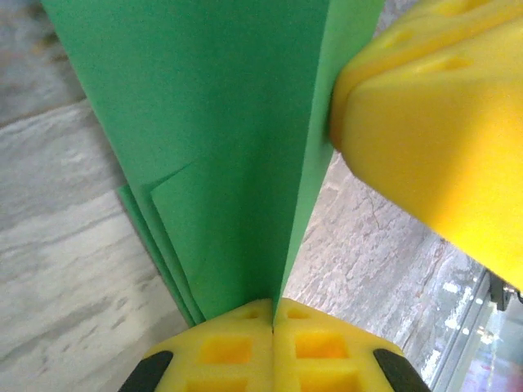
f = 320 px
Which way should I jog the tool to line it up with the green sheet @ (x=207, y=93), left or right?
left
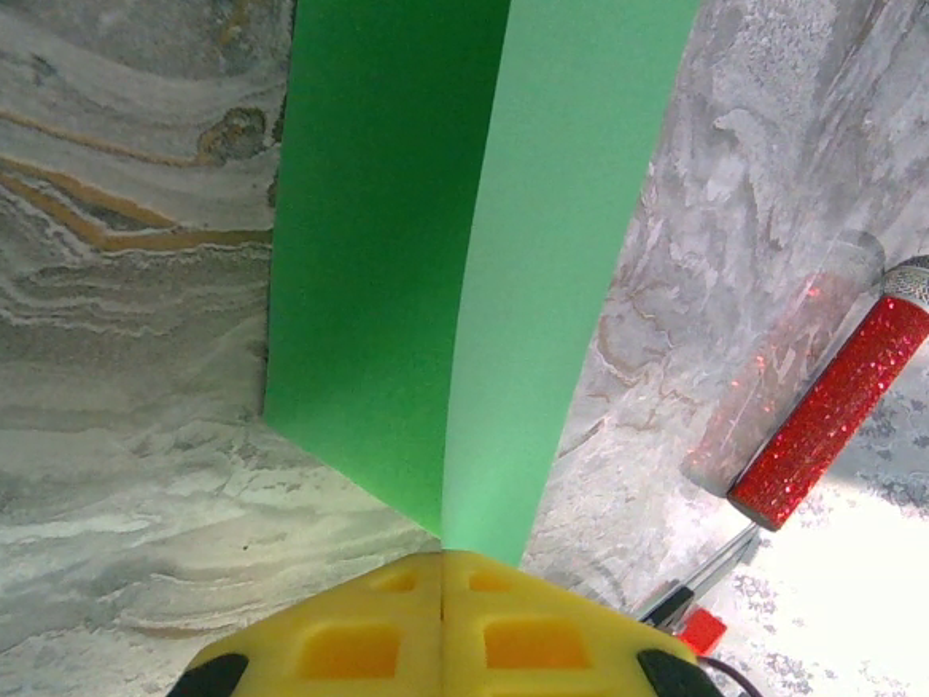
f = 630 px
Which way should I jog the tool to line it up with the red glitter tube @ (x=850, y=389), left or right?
right
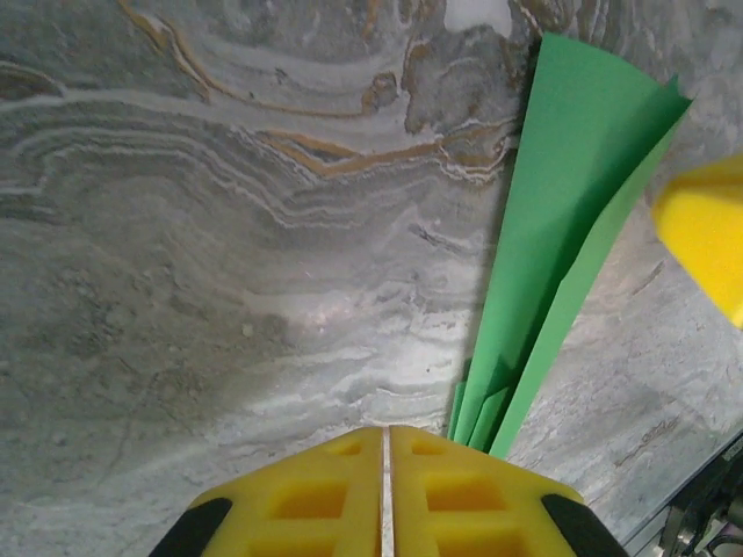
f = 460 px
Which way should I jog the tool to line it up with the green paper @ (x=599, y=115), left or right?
right
